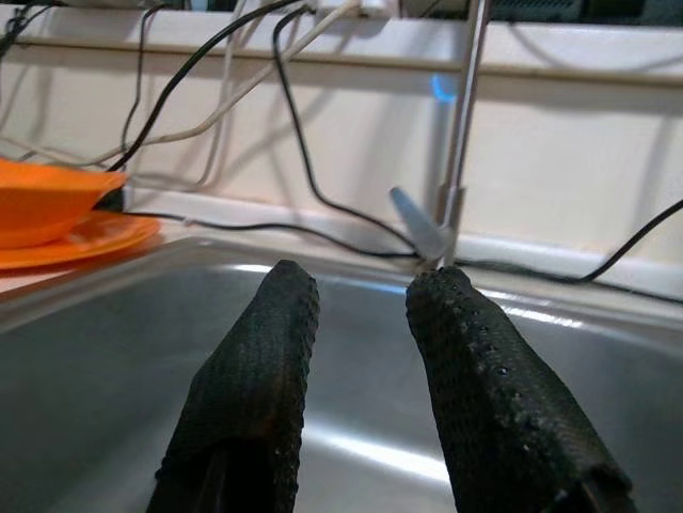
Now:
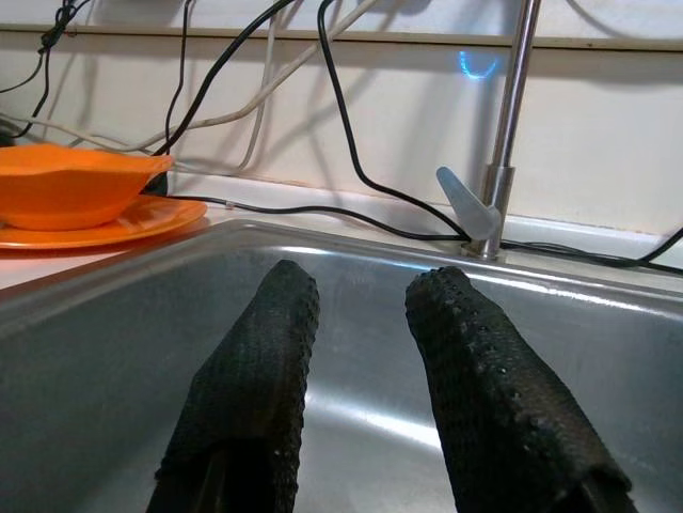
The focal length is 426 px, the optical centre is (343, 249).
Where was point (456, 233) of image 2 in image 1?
[411, 251]
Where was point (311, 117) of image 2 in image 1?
[270, 134]
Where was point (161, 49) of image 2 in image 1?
[117, 64]
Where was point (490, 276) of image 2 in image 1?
hidden
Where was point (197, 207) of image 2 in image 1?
[154, 224]
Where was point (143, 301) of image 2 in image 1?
[87, 323]
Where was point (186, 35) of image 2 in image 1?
[143, 50]
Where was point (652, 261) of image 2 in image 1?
[596, 279]
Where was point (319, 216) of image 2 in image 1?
[277, 233]
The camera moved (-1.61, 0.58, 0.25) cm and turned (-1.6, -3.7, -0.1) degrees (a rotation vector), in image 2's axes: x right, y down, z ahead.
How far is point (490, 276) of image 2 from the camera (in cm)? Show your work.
Same point in image 1: hidden, so can't triangulate
Depth ≈ 37.5 cm
